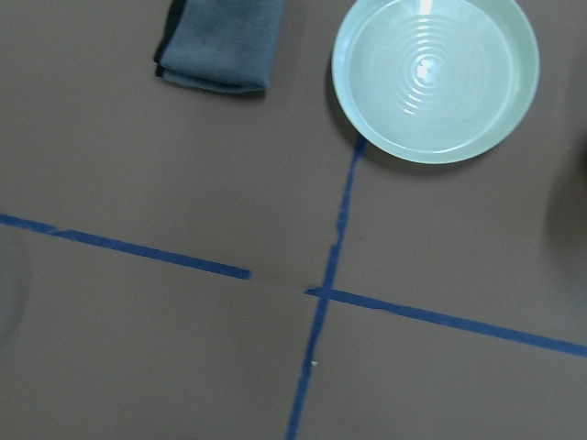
Q: How far off is point column 382, row 90 from whoever took this picture? Reply in plain English.
A: The camera is 0.402m from point column 382, row 90.
Q: Let me know whether point column 242, row 89 is farther from the camera than 0.8m. Write 1 for yes and 0 for no.
A: 0
Q: For this image, is point column 474, row 295 less than 0.18m away from the camera? Write 1 for yes and 0 for no.
A: 0
